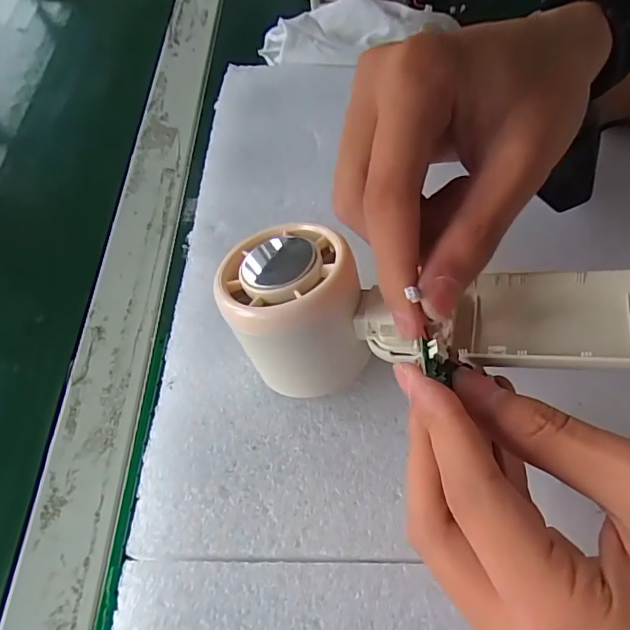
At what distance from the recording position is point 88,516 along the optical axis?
231mm

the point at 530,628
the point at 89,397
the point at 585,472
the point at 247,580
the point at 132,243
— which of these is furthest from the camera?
the point at 132,243

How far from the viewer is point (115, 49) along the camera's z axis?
45.9 cm

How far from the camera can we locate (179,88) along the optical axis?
39.7 cm

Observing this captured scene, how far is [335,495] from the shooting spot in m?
0.199

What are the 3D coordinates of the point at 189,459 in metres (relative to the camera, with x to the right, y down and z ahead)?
(-0.052, 0.061, 0.210)

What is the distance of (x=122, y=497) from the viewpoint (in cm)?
23.7

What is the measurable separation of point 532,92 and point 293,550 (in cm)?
18.7

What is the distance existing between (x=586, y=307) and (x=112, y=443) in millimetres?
224

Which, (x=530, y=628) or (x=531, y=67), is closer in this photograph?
(x=530, y=628)

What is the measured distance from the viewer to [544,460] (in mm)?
141

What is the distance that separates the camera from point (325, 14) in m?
0.384

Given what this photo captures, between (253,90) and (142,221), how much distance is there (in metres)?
0.123

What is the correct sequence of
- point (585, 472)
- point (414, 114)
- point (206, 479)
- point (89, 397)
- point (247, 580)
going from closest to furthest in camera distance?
point (585, 472) < point (414, 114) < point (247, 580) < point (206, 479) < point (89, 397)

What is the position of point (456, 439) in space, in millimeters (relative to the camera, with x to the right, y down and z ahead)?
(40, 35, 138)

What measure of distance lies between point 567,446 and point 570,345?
0.054 m

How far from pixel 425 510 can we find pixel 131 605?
0.116m

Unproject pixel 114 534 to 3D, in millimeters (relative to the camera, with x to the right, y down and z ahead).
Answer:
(-91, 101, 228)

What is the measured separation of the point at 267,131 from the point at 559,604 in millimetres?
299

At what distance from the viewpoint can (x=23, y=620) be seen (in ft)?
0.689

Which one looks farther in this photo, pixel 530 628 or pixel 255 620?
pixel 255 620

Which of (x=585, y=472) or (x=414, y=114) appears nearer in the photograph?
(x=585, y=472)

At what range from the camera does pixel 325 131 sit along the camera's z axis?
32.8 centimetres
